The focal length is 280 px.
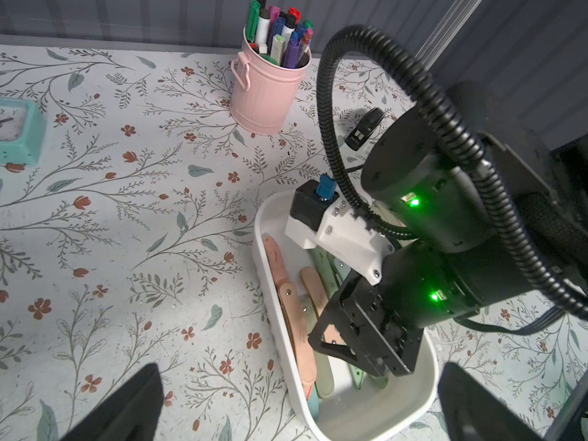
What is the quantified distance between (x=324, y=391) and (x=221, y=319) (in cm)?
13.2

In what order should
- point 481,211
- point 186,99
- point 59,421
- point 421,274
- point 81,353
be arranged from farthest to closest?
1. point 186,99
2. point 81,353
3. point 59,421
4. point 421,274
5. point 481,211

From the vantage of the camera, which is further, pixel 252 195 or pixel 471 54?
pixel 471 54

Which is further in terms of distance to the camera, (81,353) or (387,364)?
(81,353)

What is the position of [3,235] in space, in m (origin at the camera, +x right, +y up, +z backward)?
(-0.277, -0.013, -0.273)

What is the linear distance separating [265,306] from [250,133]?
0.809 feet

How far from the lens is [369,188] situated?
151mm

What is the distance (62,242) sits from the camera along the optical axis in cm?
28.7

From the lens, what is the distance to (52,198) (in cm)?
30.2

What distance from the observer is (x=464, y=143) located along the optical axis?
10.3 cm

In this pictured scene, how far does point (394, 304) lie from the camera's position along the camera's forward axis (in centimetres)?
21.2

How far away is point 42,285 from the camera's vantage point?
0.27m

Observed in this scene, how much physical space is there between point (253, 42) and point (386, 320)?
347 millimetres

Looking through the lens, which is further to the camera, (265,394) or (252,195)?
(252,195)

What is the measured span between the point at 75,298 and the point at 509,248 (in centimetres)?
33.9

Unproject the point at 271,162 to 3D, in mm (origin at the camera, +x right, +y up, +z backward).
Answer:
(-34, 82, -426)

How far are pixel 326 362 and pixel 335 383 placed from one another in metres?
0.03

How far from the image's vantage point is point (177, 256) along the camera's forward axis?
321 mm

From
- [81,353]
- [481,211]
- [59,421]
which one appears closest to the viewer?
[481,211]

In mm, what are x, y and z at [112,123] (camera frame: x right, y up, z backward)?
(-232, 116, -363)

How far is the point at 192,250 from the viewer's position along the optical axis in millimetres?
329

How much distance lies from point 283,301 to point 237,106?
0.28 meters

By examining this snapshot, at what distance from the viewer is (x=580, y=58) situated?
1.742ft
